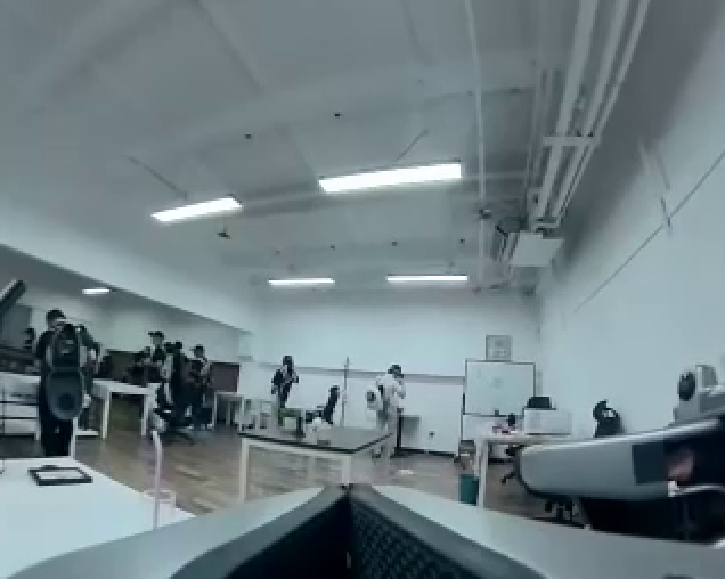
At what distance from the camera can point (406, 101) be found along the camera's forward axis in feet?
9.849

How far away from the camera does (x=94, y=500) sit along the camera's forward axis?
57.9cm

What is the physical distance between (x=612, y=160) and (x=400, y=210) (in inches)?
99.63

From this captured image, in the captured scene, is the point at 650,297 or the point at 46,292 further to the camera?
the point at 46,292

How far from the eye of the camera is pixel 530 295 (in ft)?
18.461

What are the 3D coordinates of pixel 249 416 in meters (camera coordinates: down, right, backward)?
(2.098, -1.866, -5.264)

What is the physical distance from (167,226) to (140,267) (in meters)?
0.881

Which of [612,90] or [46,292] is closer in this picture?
[612,90]

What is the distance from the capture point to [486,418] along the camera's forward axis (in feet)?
17.113

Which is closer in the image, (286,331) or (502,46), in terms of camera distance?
(502,46)

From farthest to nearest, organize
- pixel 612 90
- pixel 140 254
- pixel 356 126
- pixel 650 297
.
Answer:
pixel 140 254, pixel 356 126, pixel 650 297, pixel 612 90

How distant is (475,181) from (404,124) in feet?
3.564

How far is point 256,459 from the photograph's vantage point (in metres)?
3.984

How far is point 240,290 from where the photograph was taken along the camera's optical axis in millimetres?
6035

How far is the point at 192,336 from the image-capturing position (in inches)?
206.66

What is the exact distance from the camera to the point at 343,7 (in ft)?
7.215

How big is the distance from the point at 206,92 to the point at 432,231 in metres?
3.323

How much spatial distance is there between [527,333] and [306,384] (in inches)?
149.76

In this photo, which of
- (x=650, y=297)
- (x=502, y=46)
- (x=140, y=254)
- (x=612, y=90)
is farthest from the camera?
(x=140, y=254)

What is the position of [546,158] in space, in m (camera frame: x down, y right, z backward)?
(-1.325, 1.833, -3.175)

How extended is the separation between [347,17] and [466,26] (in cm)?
89.1

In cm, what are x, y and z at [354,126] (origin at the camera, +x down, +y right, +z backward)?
(-165.7, -6.5, -334.2)

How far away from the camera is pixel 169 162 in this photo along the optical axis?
12.692 ft
